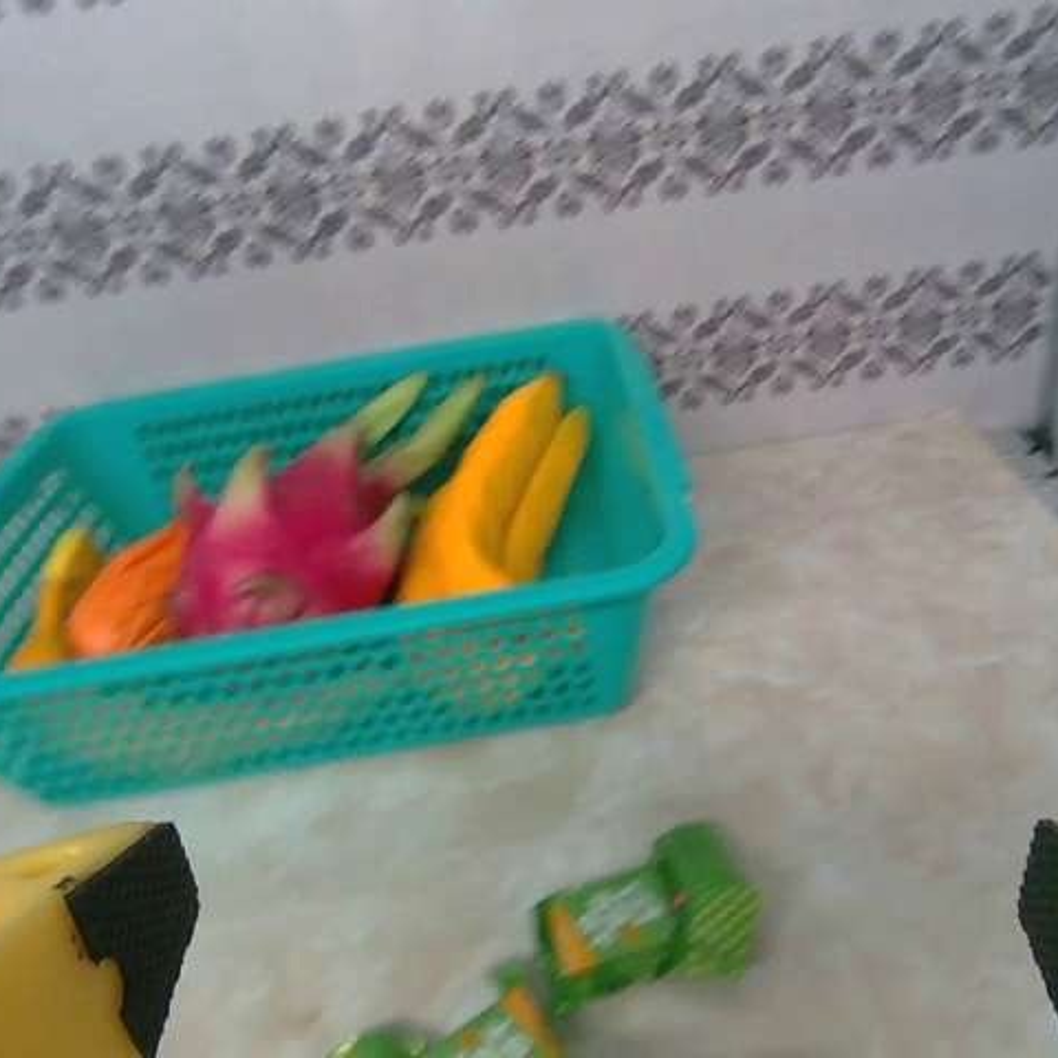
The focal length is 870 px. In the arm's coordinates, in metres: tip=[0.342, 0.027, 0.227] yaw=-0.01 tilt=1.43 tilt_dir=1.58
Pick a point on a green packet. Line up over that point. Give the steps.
Green packet: at (679, 915)
Where the gripper would land: below the picture
Gap right in the picture ~ -0.002 m
Gap up in the picture ~ 0.116 m
Picture right, in the arm's axes = (cos(yaw), sin(yaw)) = (cos(-0.01), sin(-0.01)) = (1.000, -0.010)
Picture up, in the arm's axes = (-sin(yaw), cos(yaw)) = (0.010, 1.000)
Move = gap right * picture right + gap up * picture up = -0.002 * (1.000, -0.010) + 0.116 * (0.010, 1.000) = (-0.001, 0.116) m
Target = tip + move = (0.342, 0.027) + (-0.001, 0.116) = (0.341, 0.143) m
Distance to move = sqrt((-0.001)**2 + 0.116**2) = 0.116 m
Lined up to begin with (within 0.02 m)? 0.116 >= 0.02, so no
